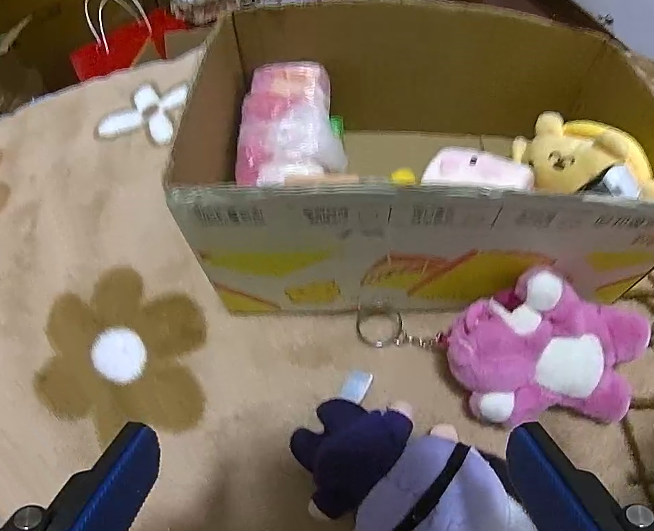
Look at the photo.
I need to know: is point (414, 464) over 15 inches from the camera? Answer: No.
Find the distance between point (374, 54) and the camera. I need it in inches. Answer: 9.2
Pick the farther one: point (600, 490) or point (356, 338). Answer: point (356, 338)
